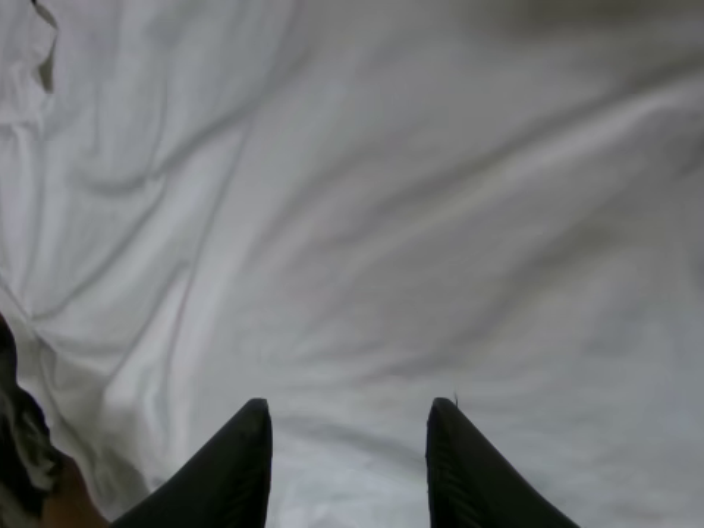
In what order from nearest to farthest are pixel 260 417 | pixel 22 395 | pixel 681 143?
pixel 260 417, pixel 681 143, pixel 22 395

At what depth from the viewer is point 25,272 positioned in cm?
47.6

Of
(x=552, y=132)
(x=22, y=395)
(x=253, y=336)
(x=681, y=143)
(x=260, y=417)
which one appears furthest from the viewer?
(x=22, y=395)

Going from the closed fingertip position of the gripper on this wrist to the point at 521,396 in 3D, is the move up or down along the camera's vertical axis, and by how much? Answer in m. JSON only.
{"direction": "down", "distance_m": 0.022}

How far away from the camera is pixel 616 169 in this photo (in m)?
0.158

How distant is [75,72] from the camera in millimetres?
324

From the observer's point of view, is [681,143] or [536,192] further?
[536,192]

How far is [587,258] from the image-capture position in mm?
171

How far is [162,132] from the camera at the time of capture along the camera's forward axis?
0.288m

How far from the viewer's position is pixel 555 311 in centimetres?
18.3

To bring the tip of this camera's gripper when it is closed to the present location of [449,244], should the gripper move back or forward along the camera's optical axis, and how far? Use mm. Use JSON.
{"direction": "forward", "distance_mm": 105}

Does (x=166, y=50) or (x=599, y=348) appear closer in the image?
(x=599, y=348)

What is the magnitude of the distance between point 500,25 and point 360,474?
23.7cm

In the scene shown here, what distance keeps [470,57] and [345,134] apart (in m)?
0.064

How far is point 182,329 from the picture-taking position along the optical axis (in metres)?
0.334

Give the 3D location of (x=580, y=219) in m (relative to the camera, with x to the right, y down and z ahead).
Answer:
(0.081, -0.016, 0.169)

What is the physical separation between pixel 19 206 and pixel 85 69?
0.643 ft

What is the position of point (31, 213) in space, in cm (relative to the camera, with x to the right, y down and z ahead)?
(-29.0, -4.6, 42.7)

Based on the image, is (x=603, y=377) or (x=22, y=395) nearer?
(x=603, y=377)

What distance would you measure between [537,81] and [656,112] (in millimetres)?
38

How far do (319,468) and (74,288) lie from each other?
28.0 cm

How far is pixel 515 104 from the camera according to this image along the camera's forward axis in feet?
0.557

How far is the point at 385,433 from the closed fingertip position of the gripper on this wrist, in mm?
169

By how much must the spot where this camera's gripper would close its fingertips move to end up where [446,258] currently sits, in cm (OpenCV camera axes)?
(4.1, -3.7, 10.8)

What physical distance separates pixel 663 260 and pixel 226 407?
0.912ft

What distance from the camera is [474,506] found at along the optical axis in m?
0.063

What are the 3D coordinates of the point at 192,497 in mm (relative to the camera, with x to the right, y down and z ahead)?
(-19, 29, 58)
